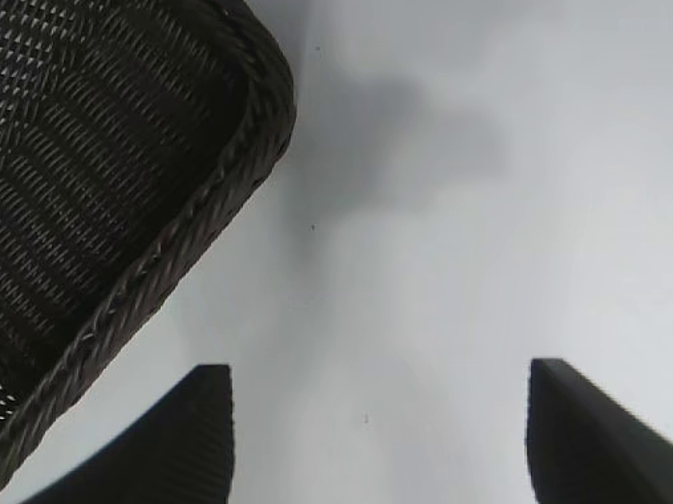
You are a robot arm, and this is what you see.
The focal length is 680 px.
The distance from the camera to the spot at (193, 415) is 10.0 centimeters.
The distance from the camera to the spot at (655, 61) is 27.9 centimeters.
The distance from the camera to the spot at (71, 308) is 36.3 centimeters.
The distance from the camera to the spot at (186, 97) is 32.5 centimeters.
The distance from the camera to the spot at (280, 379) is 32.6 centimeters.
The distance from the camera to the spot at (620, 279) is 28.4 centimeters.
